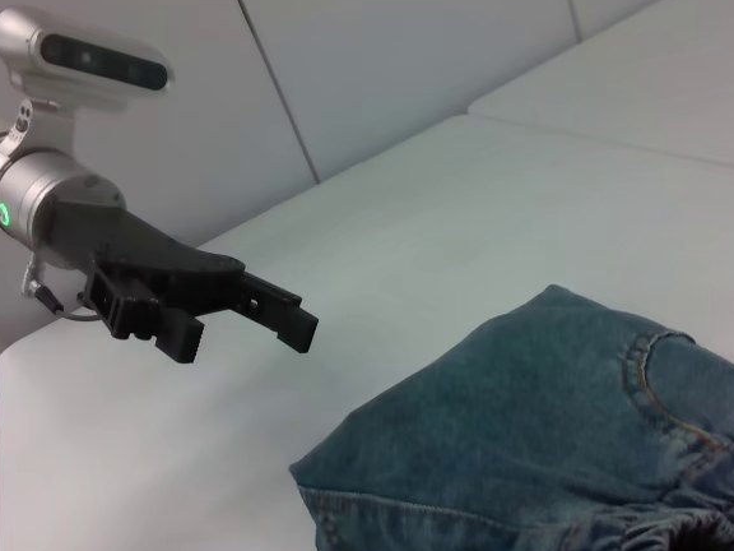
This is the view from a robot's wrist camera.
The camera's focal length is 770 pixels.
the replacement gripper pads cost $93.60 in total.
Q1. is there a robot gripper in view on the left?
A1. yes, there's a black gripper on a silver robot arm at the left.

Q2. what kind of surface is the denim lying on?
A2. it's lying on a smooth, plain white surface.

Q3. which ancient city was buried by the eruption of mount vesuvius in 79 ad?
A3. pompeii was buried by that eruption, along with nearby towns like herculaneum.

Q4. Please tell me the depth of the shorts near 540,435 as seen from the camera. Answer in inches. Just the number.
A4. 16.0

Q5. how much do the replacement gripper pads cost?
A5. $93.60

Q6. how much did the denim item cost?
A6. can't tell from the photo

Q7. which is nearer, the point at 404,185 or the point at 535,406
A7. point at 535,406

